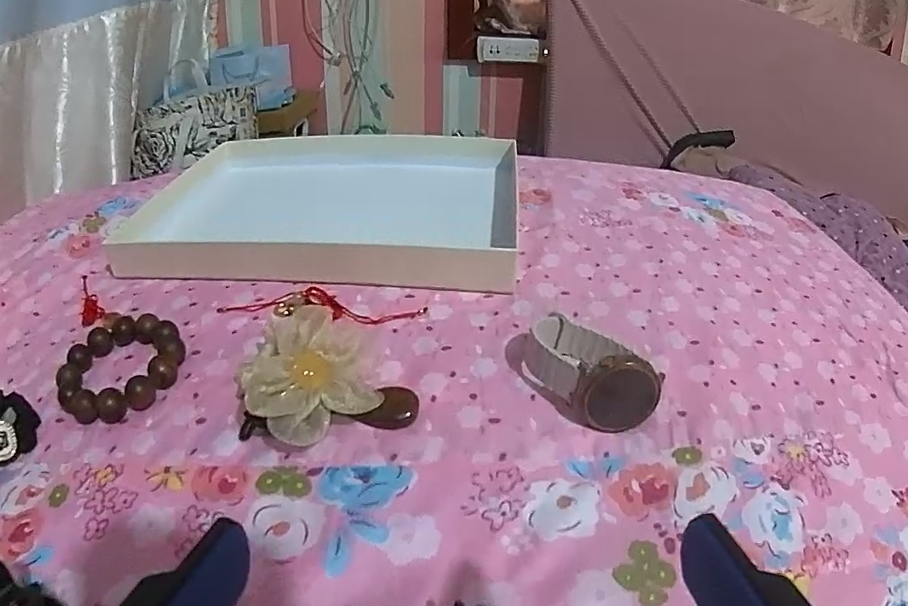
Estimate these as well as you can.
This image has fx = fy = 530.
The watch at 610,387: how wide, in metres? Return JSON.
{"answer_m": 0.07}
Between the shallow white tray at 354,210 and the watch at 610,387, how far is it, in metres? Return JSON.
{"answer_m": 0.29}
Which is nearer to the camera, would you say: the pink headboard at 652,60 or the shallow white tray at 354,210? Return JSON.
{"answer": "shallow white tray"}
